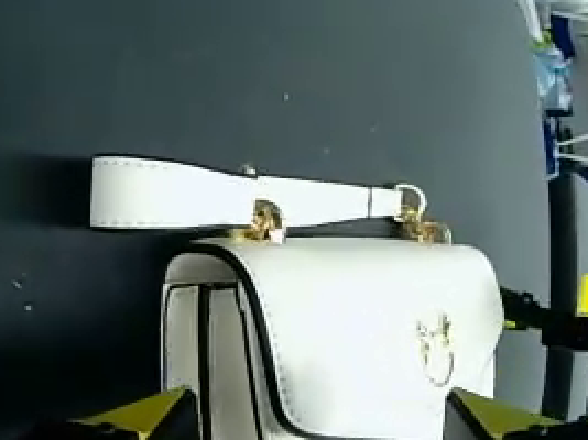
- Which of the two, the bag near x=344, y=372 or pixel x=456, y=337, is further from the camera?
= pixel x=456, y=337
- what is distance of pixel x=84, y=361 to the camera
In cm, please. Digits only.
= 13.6
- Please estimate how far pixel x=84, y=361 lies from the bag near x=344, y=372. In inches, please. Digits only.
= 3.4
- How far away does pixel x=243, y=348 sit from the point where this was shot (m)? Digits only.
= 0.136
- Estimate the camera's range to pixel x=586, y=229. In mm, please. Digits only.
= 1086
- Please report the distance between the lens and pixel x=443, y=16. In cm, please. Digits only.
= 37.6
